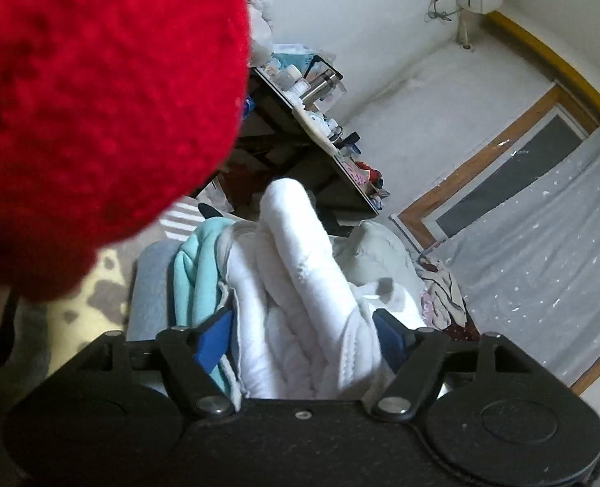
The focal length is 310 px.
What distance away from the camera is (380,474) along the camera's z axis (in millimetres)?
39

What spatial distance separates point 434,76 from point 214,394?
2.280m

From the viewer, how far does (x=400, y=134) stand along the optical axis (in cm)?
180.0

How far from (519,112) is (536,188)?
561 mm

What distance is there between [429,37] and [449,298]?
5.567 ft

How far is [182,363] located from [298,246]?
70 millimetres

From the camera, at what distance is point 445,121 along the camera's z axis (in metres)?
1.681

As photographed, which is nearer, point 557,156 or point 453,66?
point 557,156

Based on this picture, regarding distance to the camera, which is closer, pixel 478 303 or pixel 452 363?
pixel 452 363

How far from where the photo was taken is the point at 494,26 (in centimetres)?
153.7

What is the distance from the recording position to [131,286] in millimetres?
228

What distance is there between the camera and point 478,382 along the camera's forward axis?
60 millimetres

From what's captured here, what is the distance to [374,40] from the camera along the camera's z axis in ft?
4.761

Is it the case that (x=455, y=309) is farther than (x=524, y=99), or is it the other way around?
(x=524, y=99)

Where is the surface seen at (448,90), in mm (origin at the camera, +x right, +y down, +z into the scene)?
(991, -1030, 1700)

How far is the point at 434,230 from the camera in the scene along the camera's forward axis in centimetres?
163.5

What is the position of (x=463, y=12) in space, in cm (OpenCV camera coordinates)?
(111.8, -159.3, 142.7)

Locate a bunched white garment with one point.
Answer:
(298, 291)
